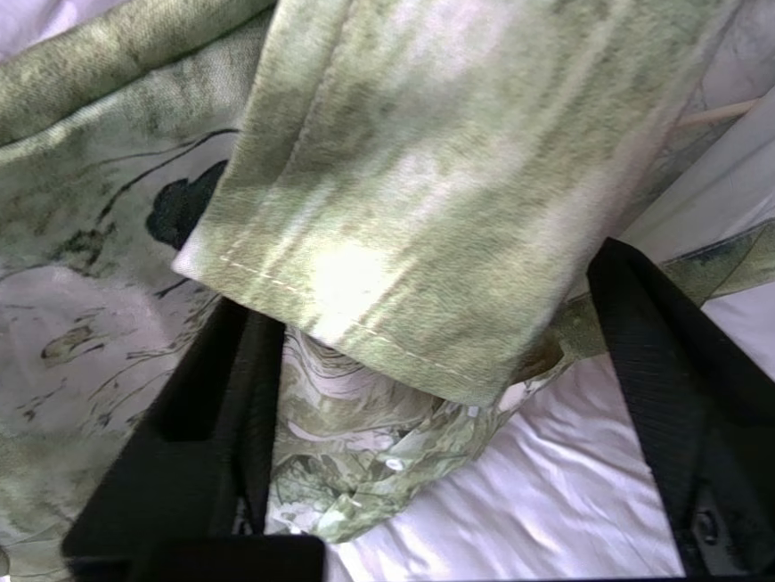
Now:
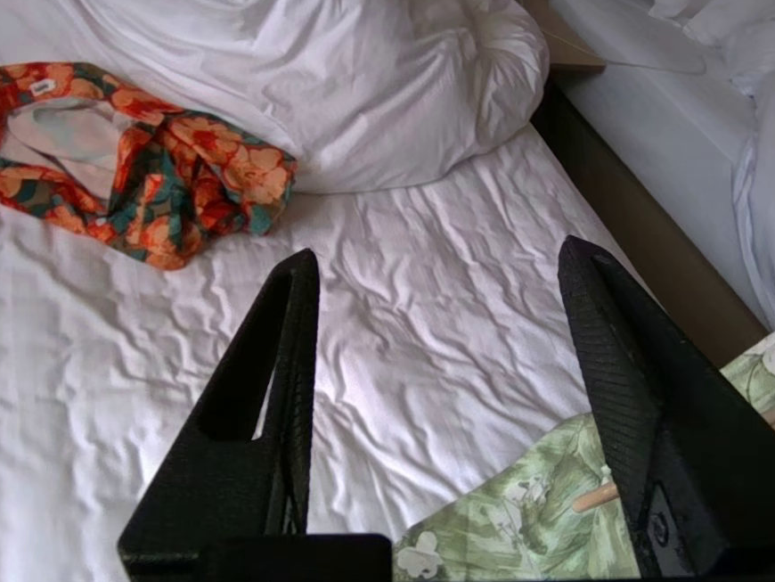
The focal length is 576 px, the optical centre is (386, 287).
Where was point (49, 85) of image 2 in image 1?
out of view
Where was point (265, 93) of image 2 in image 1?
out of view
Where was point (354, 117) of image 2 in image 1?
[57, 3]
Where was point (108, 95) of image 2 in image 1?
out of view
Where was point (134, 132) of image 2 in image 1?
out of view
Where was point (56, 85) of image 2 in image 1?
out of view
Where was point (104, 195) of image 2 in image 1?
out of view
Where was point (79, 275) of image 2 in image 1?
out of view
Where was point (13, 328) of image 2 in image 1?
out of view
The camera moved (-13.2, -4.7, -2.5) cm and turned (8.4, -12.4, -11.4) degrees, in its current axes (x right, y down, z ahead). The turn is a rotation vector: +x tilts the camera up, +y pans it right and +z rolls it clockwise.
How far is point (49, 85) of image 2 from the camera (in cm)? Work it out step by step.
In image 1: out of view, so can't triangulate
Estimated depth ≈ 78.1 cm
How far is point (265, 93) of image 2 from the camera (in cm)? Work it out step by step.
In image 1: out of view, so can't triangulate
Estimated depth ≈ 80.9 cm
